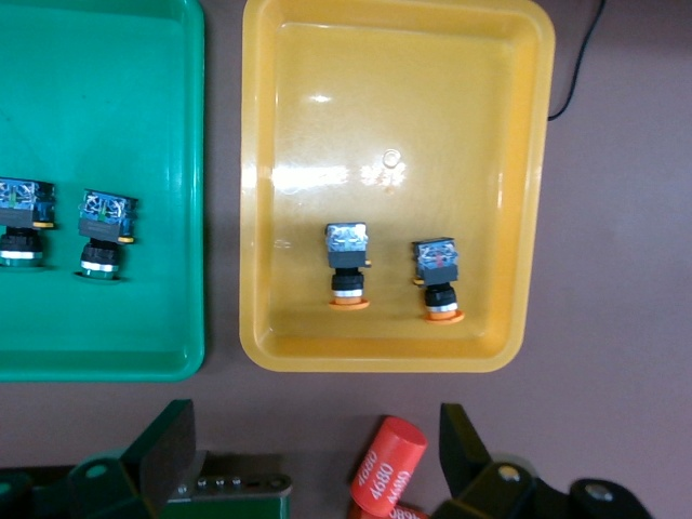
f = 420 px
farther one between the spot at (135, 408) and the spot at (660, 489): The spot at (660, 489)
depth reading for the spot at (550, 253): 41.7 centimetres
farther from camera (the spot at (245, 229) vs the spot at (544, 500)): The spot at (245, 229)
